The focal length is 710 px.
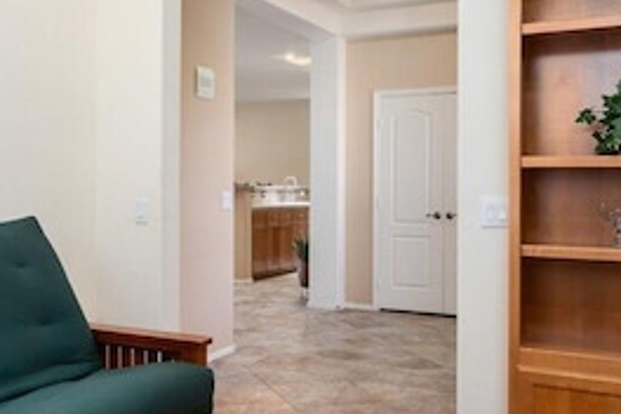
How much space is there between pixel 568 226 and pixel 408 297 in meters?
4.08

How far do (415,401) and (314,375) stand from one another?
715mm

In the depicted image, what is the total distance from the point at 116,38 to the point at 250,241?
564cm

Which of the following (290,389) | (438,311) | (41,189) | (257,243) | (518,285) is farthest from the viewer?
(257,243)

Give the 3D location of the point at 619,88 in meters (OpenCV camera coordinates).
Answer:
(1.04, -0.41, 2.57)

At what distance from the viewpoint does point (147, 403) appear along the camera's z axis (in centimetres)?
237

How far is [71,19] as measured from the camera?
3456mm

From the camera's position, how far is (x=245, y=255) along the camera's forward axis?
9.10m

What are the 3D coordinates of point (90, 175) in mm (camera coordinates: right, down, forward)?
(-1161, -167, 3623)

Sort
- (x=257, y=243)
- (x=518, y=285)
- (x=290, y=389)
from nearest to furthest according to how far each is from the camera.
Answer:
(x=518, y=285)
(x=290, y=389)
(x=257, y=243)

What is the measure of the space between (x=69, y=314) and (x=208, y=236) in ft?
6.19

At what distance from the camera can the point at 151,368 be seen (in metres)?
2.61

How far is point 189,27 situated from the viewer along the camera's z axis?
171 inches

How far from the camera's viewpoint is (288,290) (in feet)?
27.0

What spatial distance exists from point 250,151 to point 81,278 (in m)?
9.89

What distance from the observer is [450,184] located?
660cm

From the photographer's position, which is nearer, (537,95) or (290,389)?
(537,95)

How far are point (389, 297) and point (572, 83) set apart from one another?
14.2 feet

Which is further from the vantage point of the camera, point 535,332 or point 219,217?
point 219,217

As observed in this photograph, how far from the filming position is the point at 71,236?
351 cm

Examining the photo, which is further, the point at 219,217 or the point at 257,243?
the point at 257,243

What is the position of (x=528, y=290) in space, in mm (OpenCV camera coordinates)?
(817, 317, 2857)

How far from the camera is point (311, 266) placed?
711 cm
